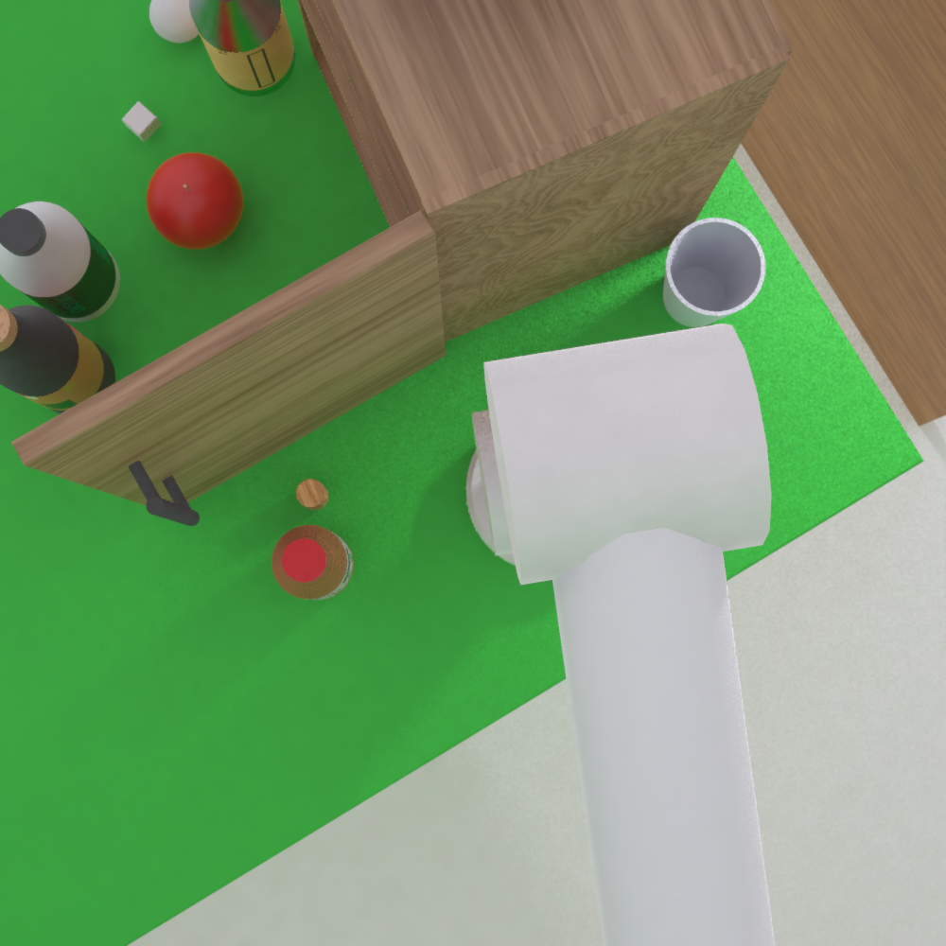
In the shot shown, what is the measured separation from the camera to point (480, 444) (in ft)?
3.284

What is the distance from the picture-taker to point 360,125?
1101mm

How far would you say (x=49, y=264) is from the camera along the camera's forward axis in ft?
3.607

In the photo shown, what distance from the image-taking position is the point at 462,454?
122.2cm

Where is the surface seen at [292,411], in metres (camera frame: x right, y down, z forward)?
(-0.123, -0.042, 1.094)

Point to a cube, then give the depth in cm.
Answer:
[141,121], 122.4 cm

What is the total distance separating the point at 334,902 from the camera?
1921 mm

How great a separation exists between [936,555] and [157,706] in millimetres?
1105

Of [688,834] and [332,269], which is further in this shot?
[332,269]

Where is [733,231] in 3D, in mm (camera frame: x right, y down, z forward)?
(186, -172, 1141)

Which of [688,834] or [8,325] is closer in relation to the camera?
[688,834]

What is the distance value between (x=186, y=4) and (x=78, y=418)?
0.511 meters

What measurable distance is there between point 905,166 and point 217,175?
28.89 inches

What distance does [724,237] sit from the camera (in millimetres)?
1159

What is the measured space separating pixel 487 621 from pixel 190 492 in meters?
0.242

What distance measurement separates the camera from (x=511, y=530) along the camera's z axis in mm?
669

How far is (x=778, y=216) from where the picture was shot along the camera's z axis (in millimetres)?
1995

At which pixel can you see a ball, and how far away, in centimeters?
(173, 20), 121.0 centimeters

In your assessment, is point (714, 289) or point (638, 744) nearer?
point (638, 744)
